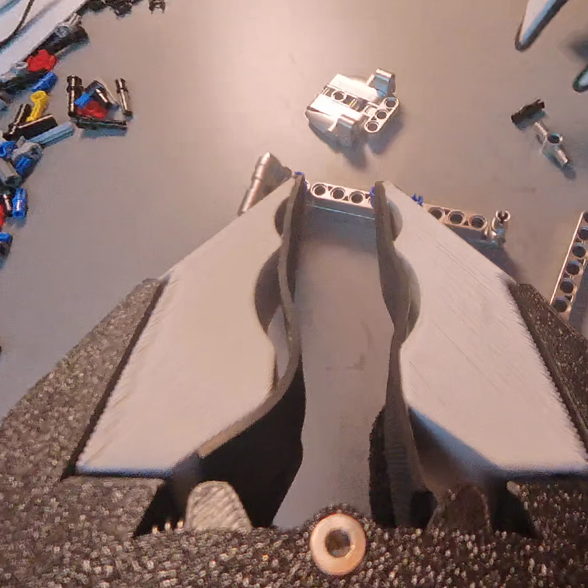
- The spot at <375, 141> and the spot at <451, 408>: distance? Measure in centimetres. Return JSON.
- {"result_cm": 17.1}
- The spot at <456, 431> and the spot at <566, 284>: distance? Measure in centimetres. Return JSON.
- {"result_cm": 13.3}
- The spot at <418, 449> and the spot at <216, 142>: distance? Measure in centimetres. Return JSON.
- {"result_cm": 19.7}
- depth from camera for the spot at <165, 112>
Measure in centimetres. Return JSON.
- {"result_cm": 24.7}
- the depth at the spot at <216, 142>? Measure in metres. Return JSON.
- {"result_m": 0.234}
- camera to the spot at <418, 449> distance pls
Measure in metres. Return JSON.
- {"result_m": 0.073}
